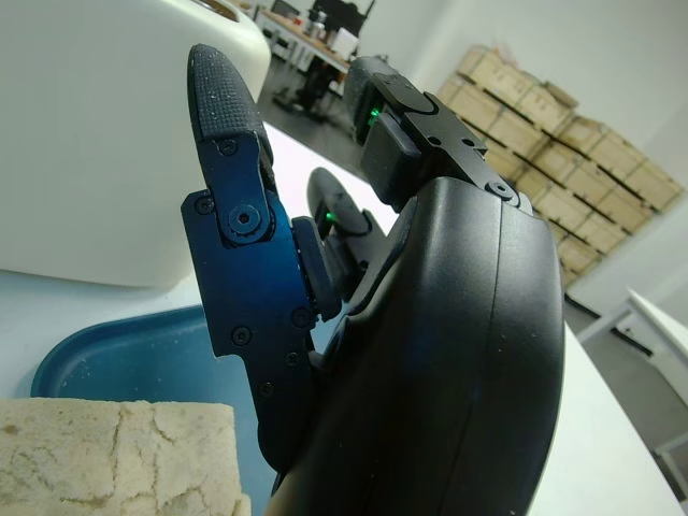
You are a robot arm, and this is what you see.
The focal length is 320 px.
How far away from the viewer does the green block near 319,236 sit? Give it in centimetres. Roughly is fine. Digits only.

Not found.

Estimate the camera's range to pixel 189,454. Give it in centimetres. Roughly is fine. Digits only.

14

